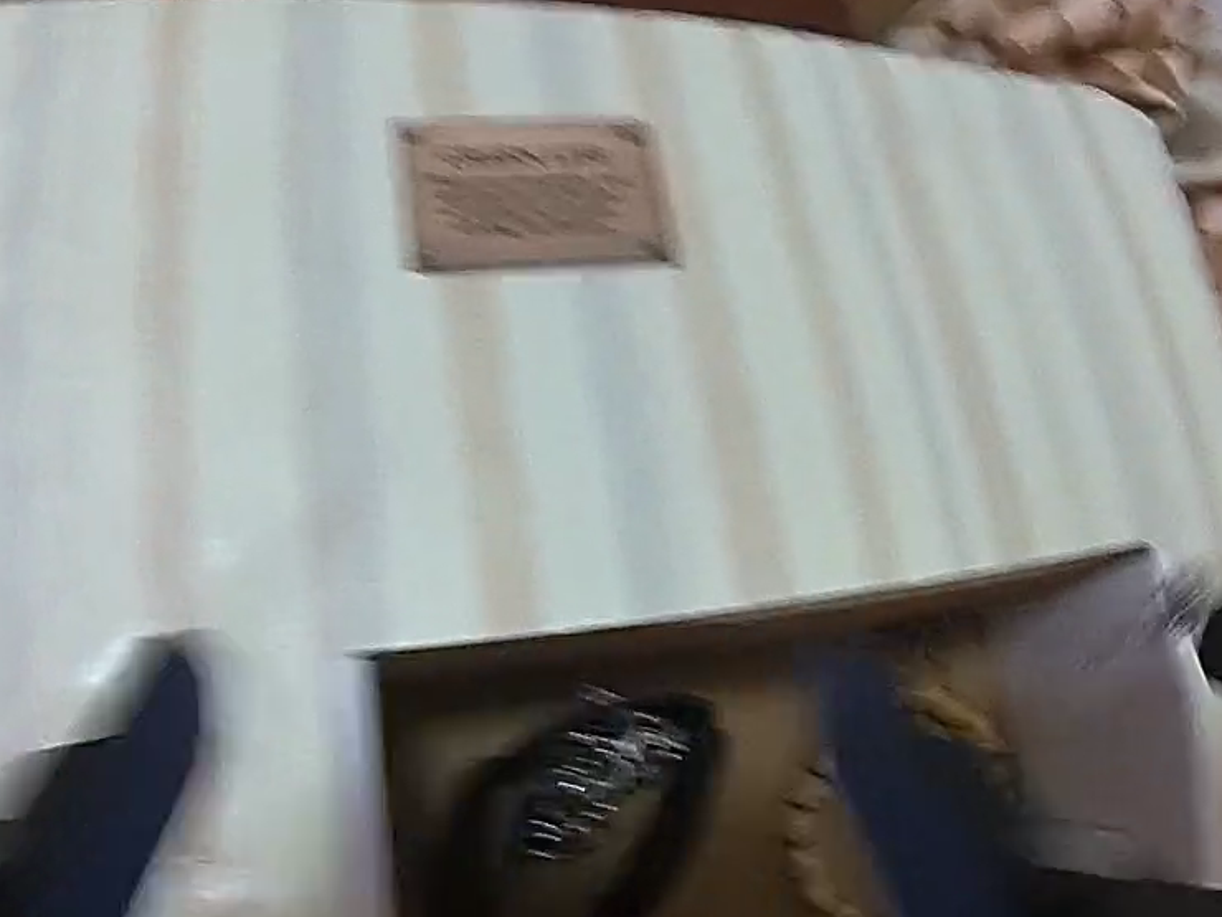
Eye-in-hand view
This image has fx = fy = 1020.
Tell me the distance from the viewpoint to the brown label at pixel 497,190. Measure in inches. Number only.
11.0
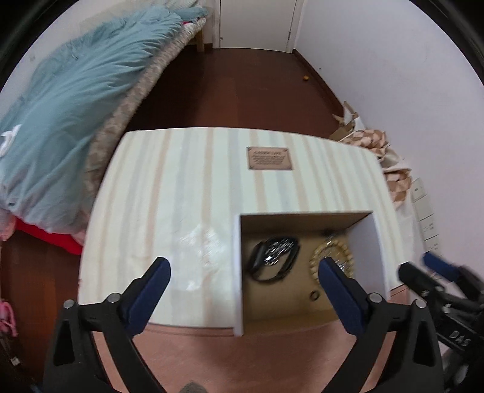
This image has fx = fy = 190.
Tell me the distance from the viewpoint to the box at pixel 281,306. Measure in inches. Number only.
8.3
